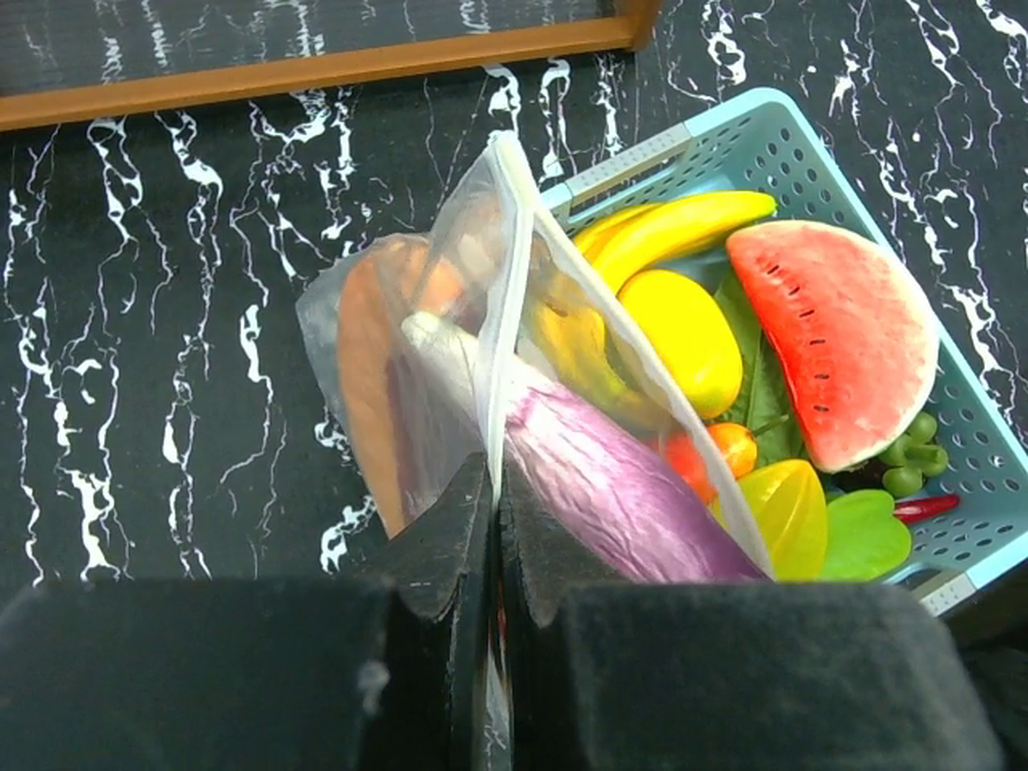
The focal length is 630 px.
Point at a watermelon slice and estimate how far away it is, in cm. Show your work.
Pixel: (847, 320)
Opposite edges: (805, 222), (894, 440)
Size in the image = √((894 - 805)² + (440 - 222)²) = 235 px
True size ≈ 13.2 cm
Depth = focal length · true size / size in the image = 630 · 13.2 / 235 = 35.4 cm
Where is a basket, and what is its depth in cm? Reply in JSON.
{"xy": [755, 143], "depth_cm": 39.5}
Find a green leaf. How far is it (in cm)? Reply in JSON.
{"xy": [762, 400], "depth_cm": 35.9}
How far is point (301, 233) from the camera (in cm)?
42.9
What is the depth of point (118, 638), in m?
0.031
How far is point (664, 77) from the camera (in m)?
0.456
